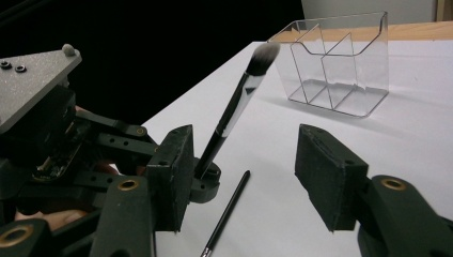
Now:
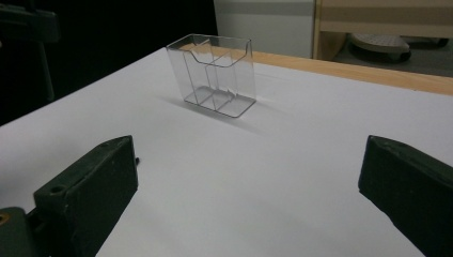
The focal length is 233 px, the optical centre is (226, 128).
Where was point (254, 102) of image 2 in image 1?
[387, 94]
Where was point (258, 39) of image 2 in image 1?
[352, 11]
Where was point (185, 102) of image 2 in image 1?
[290, 101]
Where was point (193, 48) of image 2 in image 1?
[302, 37]
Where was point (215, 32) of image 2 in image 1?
[299, 15]
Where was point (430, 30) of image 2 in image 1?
out of view
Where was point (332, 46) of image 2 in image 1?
out of view
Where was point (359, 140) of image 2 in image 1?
out of view
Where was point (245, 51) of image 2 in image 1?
[379, 29]
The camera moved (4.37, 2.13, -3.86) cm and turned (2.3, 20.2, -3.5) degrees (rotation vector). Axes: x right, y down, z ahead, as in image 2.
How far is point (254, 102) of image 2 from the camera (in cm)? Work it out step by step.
Match in image 1: (387, 94)
Lens distortion: small
Without the rotation = (387, 94) rotated by (-2.3, -20.2, 3.5) degrees = (287, 114)
Parallax in x = 287 − 254 = 33 px
Pixels from centre = 287 − 226 = 61 px
Depth = (focal length × move right − pixels from centre × move ahead) ÷ parallax = (233 × 4.37 − 61 × (-3.86)) ÷ 33 = (1018.21 − (-235.46)) ÷ 33 = 1253.67 ÷ 33 = 38.0 cm
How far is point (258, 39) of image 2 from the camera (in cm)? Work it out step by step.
Match in image 1: (352, 11)
Lens distortion: small
Without the rotation = (352, 11) rotated by (-2.3, -20.2, 3.5) degrees = (264, 40)
Parallax in x = 264 − 258 = 6 px, too small to triangulate
Depth by eye ≈ 163.9 cm
